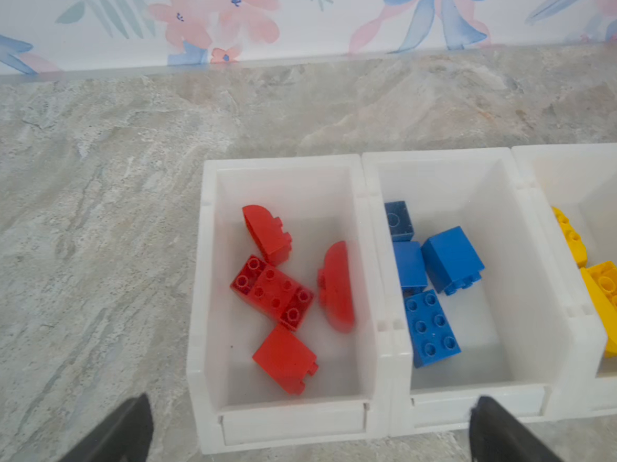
Question: Which one is closer to the lens, the point at (476, 237) or the point at (549, 53), in this image? Answer in a sentence.
Answer: Of the point at (476, 237) and the point at (549, 53), the camera is closer to the point at (476, 237).

Question: Distance of the point at (139, 285) from the lens? Answer in a sentence.
Answer: The estimated depth of the point at (139, 285) from the camera is 0.307 m.

Question: For the log: distance between the point at (476, 237) and the point at (139, 285)? Answer in a sentence.
Answer: distance from the point at (476, 237) to the point at (139, 285) is roughly 0.294 m

Question: Quick one: depth of the point at (561, 222)? Tell me briefly.
Answer: The scene depth at the point at (561, 222) is 0.312 m.

Question: Can you estimate how far the point at (454, 393) is from the point at (8, 178)? Answer in a sentence.
Answer: The direct distance between the point at (8, 178) and the point at (454, 393) works out to 0.435 m.

Question: Need the farther of the point at (8, 178) and the point at (327, 358) from the camera. Answer in a sentence.
Answer: Of the pair the point at (8, 178) and the point at (327, 358), the one farther out is the point at (8, 178).

Question: How much is the distance from the point at (549, 53) to the point at (561, 222)? Answer in a sentence.
Answer: The Euclidean distance from the point at (549, 53) to the point at (561, 222) measures 0.267 m.

